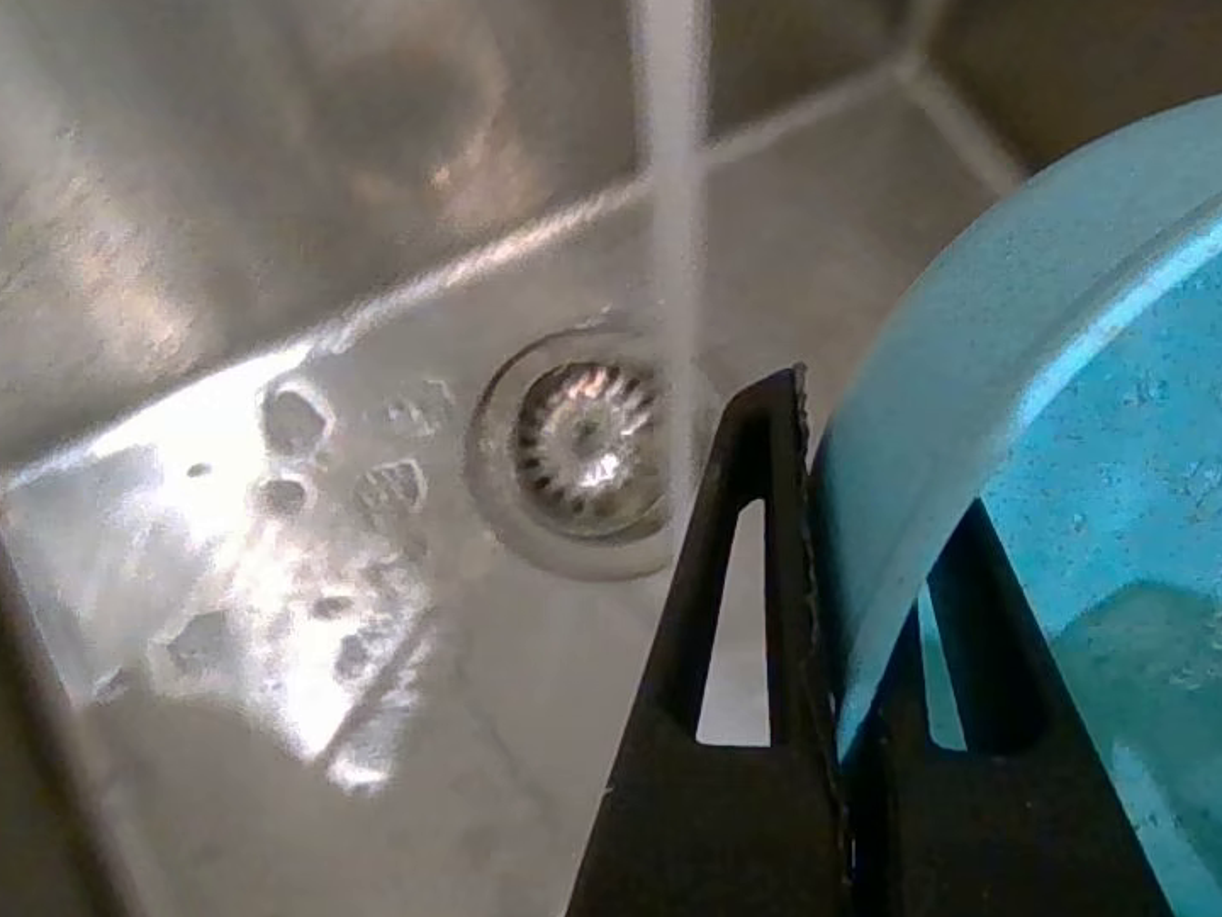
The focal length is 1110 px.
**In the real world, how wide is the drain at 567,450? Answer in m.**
0.083 m

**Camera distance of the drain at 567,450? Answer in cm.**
46.5 cm

